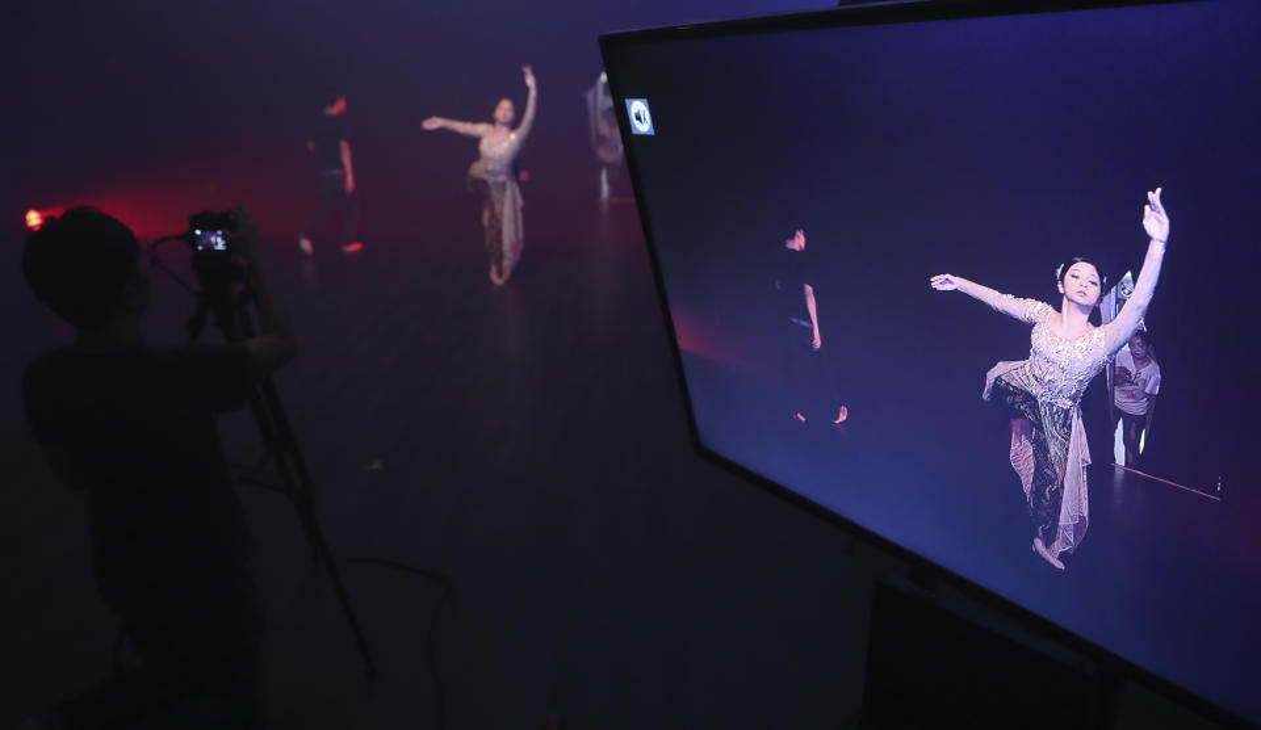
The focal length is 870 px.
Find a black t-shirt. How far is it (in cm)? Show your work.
Location: (147, 458)
Opposite edges: (113, 353), (187, 582)
Span in the image = √((187 − 113)² + (582 − 353)²) = 241 px
Actual span ≈ 58.0 cm
Distance = focal length × actual span / span in the image = 870 × 58.0 / 241 = 209.4 cm
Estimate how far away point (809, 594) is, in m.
2.995
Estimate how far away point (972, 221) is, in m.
1.145
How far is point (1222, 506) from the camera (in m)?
1.027
